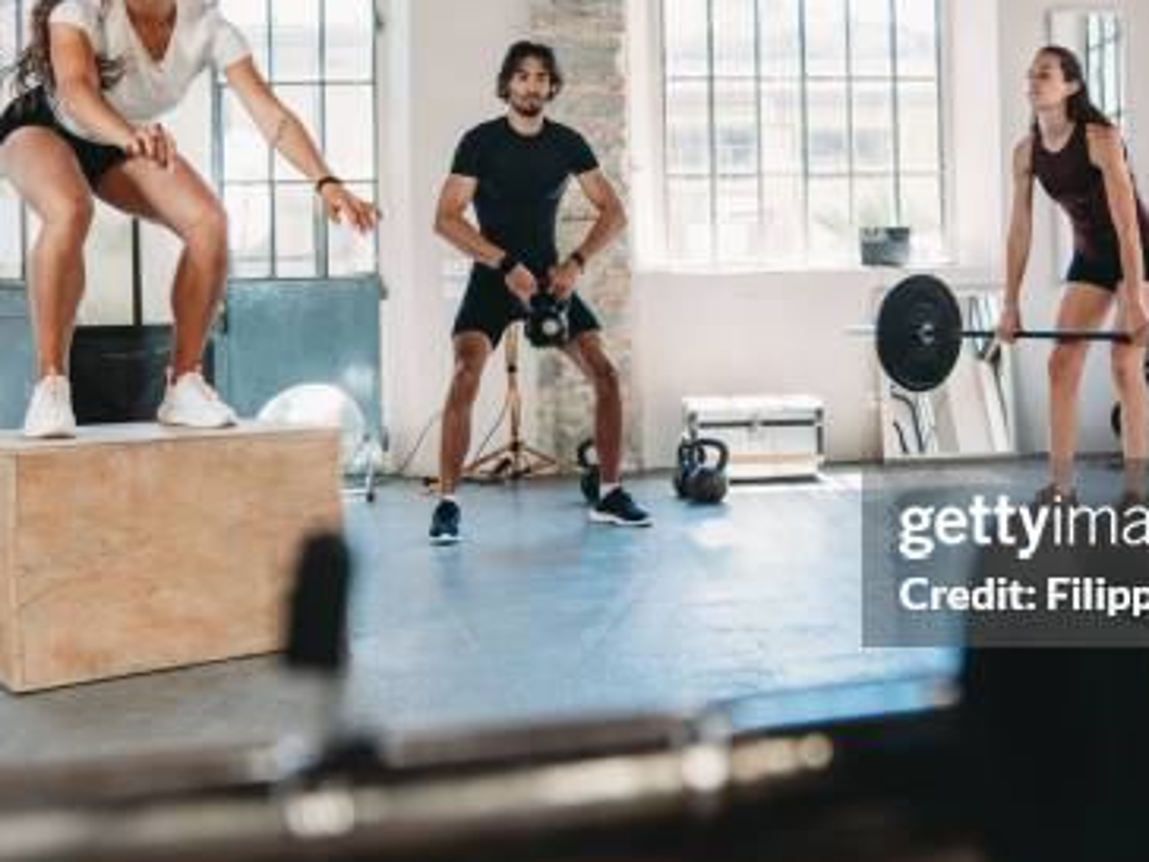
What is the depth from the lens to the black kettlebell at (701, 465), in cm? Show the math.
Opposite edges: (700, 436), (700, 504)
True span across the line of sight ≈ 33.5 cm
Span in the image = 504 - 436 = 68 px
Focal length ≈ 1350 px
Depth = focal length · true span / span in the image = 1350 · 33.5 / 68 = 665.1 cm
